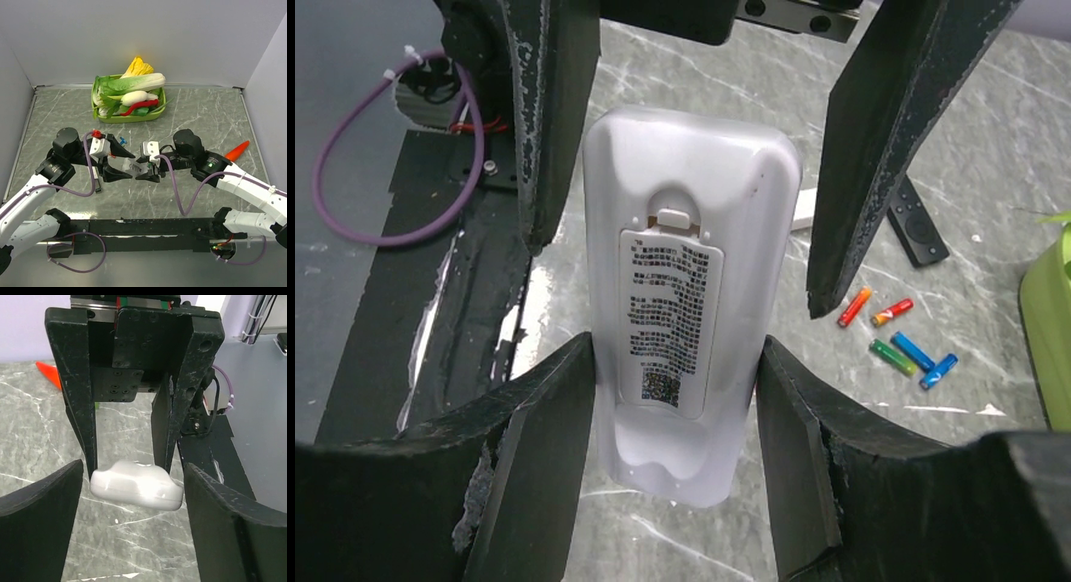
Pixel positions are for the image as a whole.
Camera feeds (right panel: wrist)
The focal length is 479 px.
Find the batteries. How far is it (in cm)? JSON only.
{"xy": [890, 355], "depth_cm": 41.7}
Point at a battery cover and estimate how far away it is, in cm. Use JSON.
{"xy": [665, 303], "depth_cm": 11.5}
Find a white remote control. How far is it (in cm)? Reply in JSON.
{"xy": [689, 242], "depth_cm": 10.4}
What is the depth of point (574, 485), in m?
0.120
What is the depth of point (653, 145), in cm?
9.9
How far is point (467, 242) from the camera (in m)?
0.395
